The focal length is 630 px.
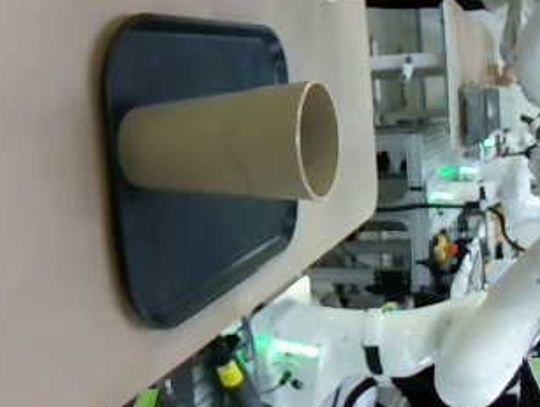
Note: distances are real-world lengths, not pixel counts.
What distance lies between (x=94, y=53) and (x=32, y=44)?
0.07 metres

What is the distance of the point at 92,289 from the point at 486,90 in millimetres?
2236

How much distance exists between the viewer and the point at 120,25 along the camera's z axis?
498 millimetres

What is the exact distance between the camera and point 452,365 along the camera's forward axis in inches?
36.36

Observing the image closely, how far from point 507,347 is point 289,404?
40.5 centimetres

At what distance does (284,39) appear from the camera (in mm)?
792

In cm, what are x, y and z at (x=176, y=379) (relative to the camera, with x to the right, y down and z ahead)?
(-12.4, 23.0, 80.9)

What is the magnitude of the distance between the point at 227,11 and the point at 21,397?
44.5cm

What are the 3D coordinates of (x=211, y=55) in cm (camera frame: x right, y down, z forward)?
(-6.0, -14.7, 62.3)

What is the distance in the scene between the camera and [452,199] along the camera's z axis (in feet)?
8.48

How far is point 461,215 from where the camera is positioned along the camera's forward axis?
110.48 inches

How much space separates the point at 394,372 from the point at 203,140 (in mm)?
699

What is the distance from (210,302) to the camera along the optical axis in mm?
604

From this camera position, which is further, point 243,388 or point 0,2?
point 243,388

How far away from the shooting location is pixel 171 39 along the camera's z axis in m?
0.56

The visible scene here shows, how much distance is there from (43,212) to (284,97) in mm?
187

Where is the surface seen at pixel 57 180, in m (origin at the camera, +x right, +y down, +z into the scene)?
(-0.153, -0.015, 0.441)

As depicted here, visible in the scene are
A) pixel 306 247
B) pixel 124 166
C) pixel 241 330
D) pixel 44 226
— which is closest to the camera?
pixel 44 226

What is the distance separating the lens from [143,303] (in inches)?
20.91

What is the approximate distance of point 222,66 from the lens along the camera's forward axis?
0.64 m

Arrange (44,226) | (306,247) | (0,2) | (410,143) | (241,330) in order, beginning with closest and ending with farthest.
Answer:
(0,2)
(44,226)
(306,247)
(241,330)
(410,143)

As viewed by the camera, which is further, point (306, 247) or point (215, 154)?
point (306, 247)
